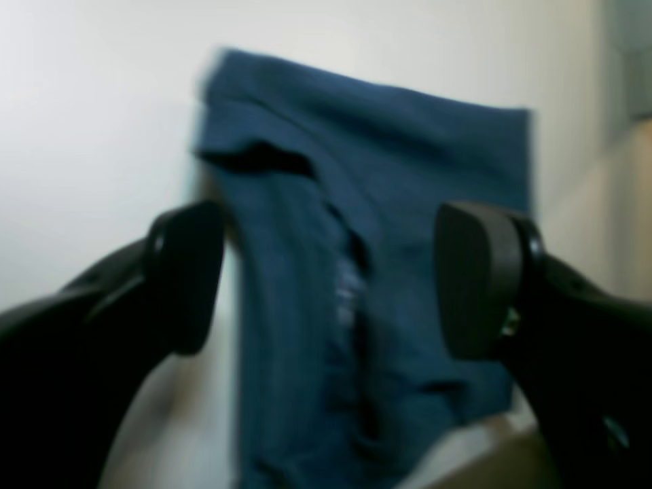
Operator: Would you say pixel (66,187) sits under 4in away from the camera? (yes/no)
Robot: no
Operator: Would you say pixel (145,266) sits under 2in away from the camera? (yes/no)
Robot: no
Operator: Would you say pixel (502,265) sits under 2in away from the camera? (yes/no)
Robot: no
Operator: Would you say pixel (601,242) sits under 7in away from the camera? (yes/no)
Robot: no
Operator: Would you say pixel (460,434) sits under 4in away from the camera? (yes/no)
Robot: no
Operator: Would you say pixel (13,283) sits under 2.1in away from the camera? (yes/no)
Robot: no
